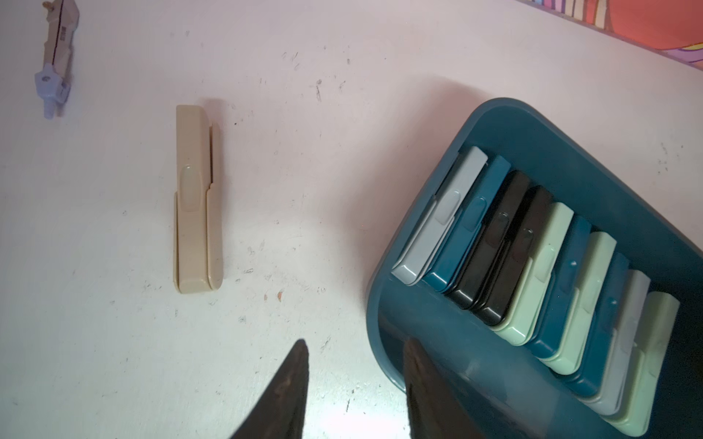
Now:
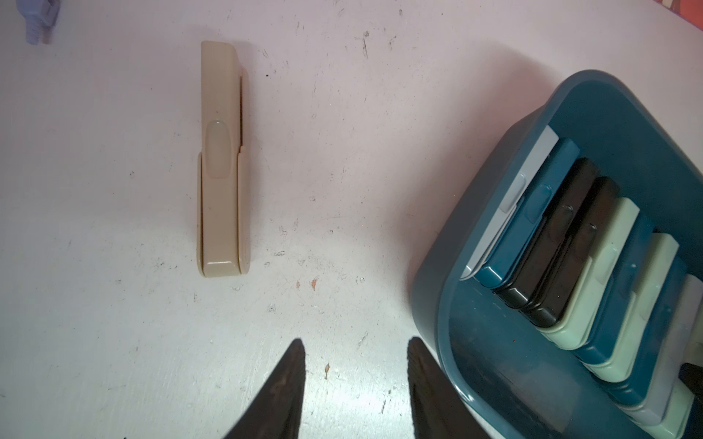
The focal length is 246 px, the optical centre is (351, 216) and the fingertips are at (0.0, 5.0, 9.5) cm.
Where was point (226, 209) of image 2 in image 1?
[196, 236]
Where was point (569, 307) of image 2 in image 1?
[512, 304]
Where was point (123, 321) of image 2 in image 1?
[115, 336]
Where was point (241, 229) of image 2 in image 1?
[211, 251]
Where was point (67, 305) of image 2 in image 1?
[68, 324]
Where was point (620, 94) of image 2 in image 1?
[529, 115]
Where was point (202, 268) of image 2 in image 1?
[178, 286]
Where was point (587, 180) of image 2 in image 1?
[520, 189]
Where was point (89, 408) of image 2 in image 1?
[86, 412]
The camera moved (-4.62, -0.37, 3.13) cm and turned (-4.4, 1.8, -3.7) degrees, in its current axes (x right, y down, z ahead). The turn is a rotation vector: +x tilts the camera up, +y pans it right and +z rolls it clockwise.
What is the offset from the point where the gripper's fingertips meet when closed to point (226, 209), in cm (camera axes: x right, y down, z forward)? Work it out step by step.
Match in image 1: (196, 236)
Lens distortion: small
Without the rotation = (196, 236) rotated by (4.4, -1.8, 3.7) degrees = (185, 207)
Shift in x = 185 - 226 = -41 px
Pixels from centre = 185 - 351 = -166 px
Depth = (focal length · move right - pixels from centre · move ahead) / shift = (246 · (-4.62) - (-166) · 3.13) / (-41) = (-1136.52 - (-519.58)) / (-41) = -616.94 / (-41) = 15.0 cm
Right of the camera = (x - centre x) · depth / focal length = (226 - 351) · 15.0 / 246 = -7.6 cm
Down from the camera = (y - centre y) · depth / focal length = (209 - 216) · 15.0 / 246 = -0.4 cm
Offset = (right, down, depth) - fingertips = (-7.6, -0.4, 15.0) - (0.0, 5.0, 9.5) = (-7.6, -5.4, 5.5) cm
Would the fingertips close on that exact spot? no
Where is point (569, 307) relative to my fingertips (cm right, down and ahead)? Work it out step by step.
Match in image 1: (512, 304)
Lens distortion: small
Without the rotation = (512, 304) rotated by (4.4, -1.8, 3.7) degrees = (492, 291)
Shift in x = 492 - 569 = -77 px
Pixels from centre = 492 - 351 = 141 px
Depth = (focal length · move right - pixels from centre · move ahead) / shift = (246 · (-4.62) - 141 · 3.13) / (-77) = (-1136.52 - 441.33) / (-77) = -1577.85 / (-77) = 20.5 cm
Right of the camera ≈ 18.2 cm
Down from the camera ≈ 7.1 cm
Offset = (right, down, depth) - fingertips = (18.2, 7.1, 20.5) - (0.0, 5.0, 9.5) = (18.2, 2.1, 11.0) cm
Would the fingertips close on that exact spot? no
